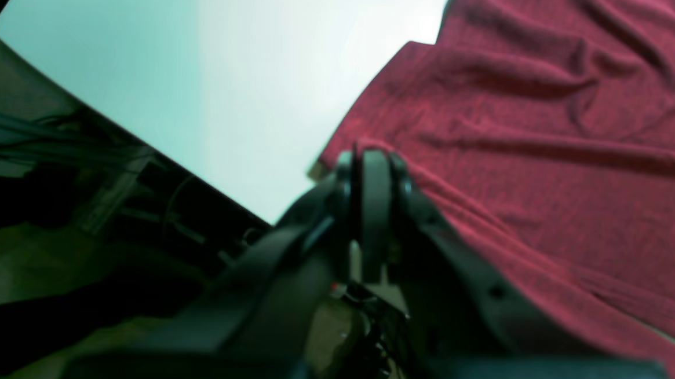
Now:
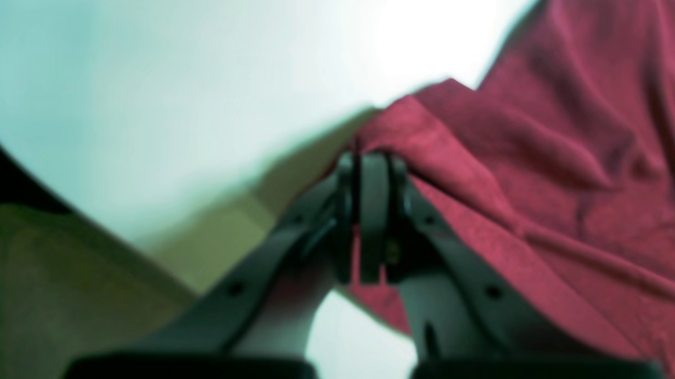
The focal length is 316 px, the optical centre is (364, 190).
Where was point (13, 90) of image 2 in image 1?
[162, 113]
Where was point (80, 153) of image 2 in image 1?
[197, 140]
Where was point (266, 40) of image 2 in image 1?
[287, 54]
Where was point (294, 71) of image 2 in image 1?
[307, 66]
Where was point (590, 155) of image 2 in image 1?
[550, 65]
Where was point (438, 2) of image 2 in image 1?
[385, 3]
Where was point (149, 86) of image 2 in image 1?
[228, 95]
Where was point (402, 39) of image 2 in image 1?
[369, 30]
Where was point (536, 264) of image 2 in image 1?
[545, 165]
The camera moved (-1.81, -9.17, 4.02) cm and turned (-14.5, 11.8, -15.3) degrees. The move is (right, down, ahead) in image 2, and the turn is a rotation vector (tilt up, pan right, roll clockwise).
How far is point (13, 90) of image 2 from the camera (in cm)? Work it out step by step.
In image 1: (162, 113)
Lens distortion: too large to triangulate
Depth ≈ 10.2 cm
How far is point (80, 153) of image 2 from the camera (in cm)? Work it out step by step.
In image 1: (197, 140)
Lens distortion: small
Without the rotation = (197, 140) rotated by (14.5, -11.8, 15.3) degrees = (116, -28)
Parallax in y = -28 - 153 = -181 px
Pixels from centre = -28 - 190 = -218 px
Depth = (focal length × move down - pixels from centre × move ahead) / parallax = (316 × (-9.17) - (-218) × 4.02) / (-181) = (-2897.72 - (-876.36)) / (-181) = -2021.36 / (-181) = 11.2 cm
